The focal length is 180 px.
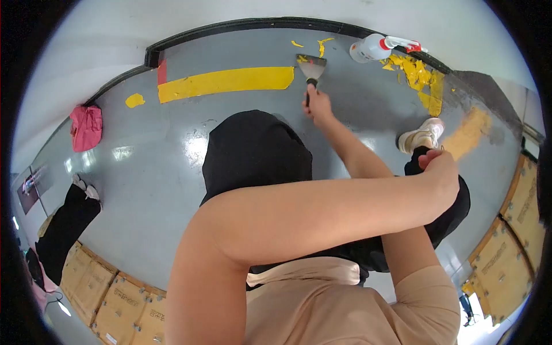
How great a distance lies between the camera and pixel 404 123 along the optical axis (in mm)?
522

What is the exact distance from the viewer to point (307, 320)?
0.152 metres

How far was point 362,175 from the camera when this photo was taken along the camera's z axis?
0.303 m

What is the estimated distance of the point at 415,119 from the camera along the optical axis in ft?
1.655

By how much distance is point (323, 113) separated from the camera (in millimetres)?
370

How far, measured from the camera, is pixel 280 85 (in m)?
0.491

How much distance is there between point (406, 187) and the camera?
0.116 metres

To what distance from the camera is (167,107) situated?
52.5cm

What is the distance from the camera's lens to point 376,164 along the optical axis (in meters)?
0.292
